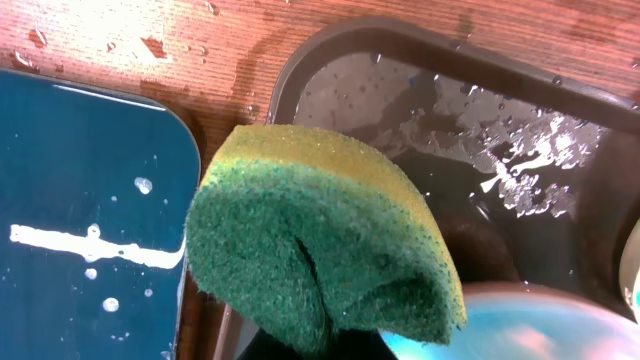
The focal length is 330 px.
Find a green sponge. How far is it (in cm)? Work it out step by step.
Location: (316, 249)
Endpoints: (187, 249), (436, 226)
Size in pixels = √((436 − 187)² + (249 − 226)²) = 250 px
Physical size ≈ 5.0 cm
Depth = focal length × physical size ÷ size in pixels = 330 × 5.0 ÷ 250 = 6.6 cm
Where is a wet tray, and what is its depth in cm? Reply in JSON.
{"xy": [510, 140], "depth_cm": 18.2}
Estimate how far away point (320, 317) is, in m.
0.063
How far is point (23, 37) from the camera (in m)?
0.145
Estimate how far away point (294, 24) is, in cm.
15.5
